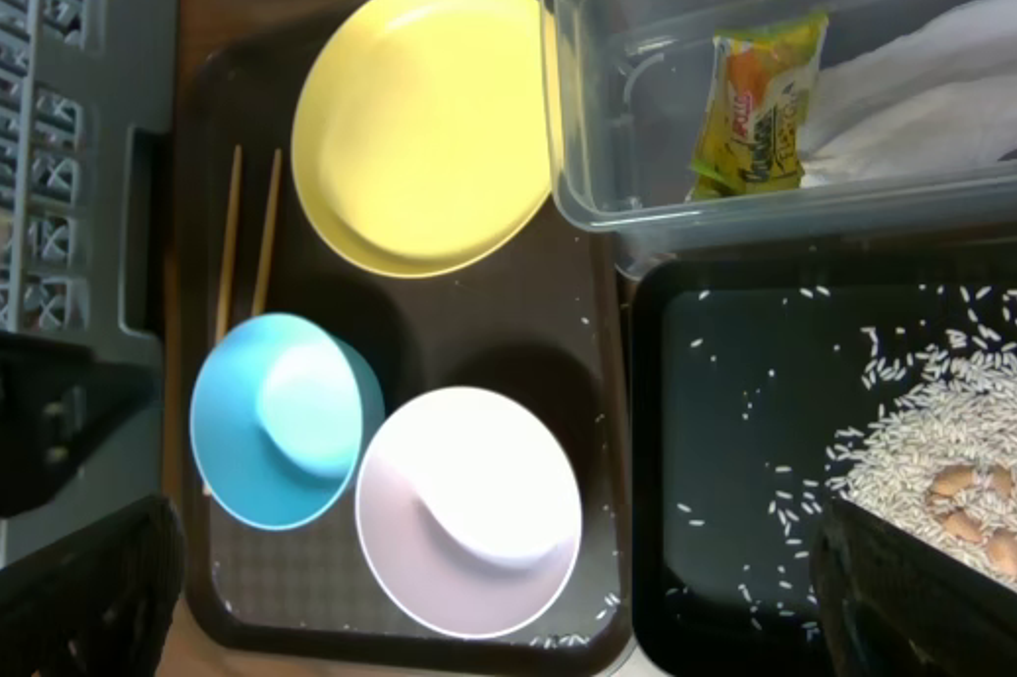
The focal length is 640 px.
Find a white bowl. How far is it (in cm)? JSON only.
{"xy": [466, 489], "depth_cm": 35.5}
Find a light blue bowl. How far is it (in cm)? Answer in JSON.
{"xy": [287, 409], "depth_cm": 40.6}
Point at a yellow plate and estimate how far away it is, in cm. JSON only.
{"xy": [419, 144], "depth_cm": 39.0}
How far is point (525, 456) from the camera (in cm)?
34.1
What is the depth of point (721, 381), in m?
0.315
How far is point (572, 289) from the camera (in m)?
0.348
